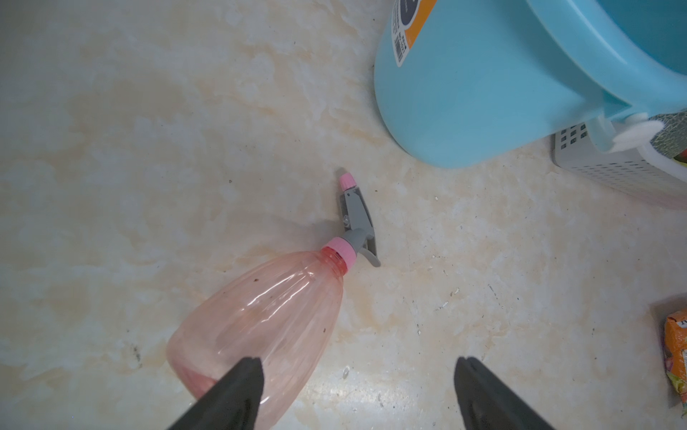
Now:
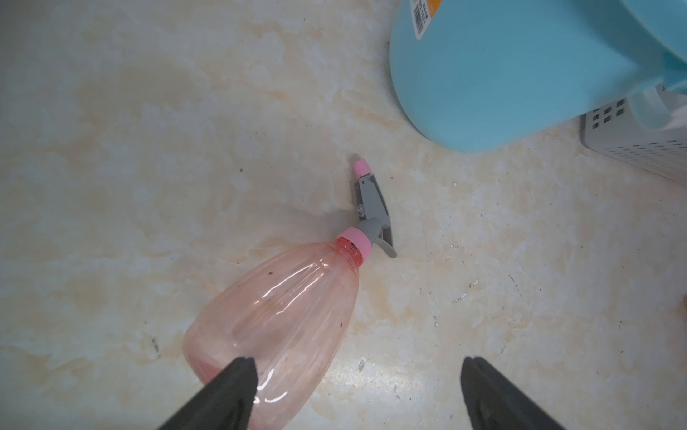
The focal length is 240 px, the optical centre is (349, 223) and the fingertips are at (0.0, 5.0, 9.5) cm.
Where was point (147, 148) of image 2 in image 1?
[137, 159]
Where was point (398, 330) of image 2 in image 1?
[382, 338]
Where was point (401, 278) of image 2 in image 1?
[384, 287]
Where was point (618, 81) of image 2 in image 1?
[570, 110]
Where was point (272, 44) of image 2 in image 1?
[263, 64]
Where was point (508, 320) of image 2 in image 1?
[488, 328]
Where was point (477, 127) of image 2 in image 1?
[453, 145]
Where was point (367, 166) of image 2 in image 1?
[352, 179]
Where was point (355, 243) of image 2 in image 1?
[339, 252]
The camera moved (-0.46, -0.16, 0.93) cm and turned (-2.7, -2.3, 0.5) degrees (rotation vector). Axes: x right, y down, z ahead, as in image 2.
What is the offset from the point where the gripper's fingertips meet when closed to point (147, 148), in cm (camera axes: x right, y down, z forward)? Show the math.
In image 1: (137, 159)
Lens distortion: small
Without the rotation = (137, 159) rotated by (2.7, 2.3, -0.5) degrees = (150, 151)
Parallax in x = 150 - 147 = 3 px, too small to triangulate
Depth ≈ 19.1 cm
Right of the camera ≈ -16.2 cm
Down from the camera ≈ -5.6 cm
Offset = (right, down, depth) - fingertips = (-16.2, -5.6, 19.1) - (0.0, 5.0, 9.5) = (-16.2, -10.6, 9.6) cm
If I closed now, would that point be between the fingertips? no
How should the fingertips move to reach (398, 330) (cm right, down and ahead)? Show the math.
In image 1: (382, 338)
Lens distortion: small
Without the rotation = (382, 338) rotated by (2.7, 2.3, -0.5) degrees = (392, 325)
Parallax in x = 392 - 398 = -6 px, too small to triangulate
Depth ≈ 23.6 cm
Right of the camera ≈ 4.8 cm
Down from the camera ≈ 9.8 cm
Offset = (right, down, depth) - fingertips = (4.8, 9.8, 23.6) - (0.0, 5.0, 9.5) = (4.8, 4.8, 14.1) cm
If I closed now, would that point be between the fingertips? no
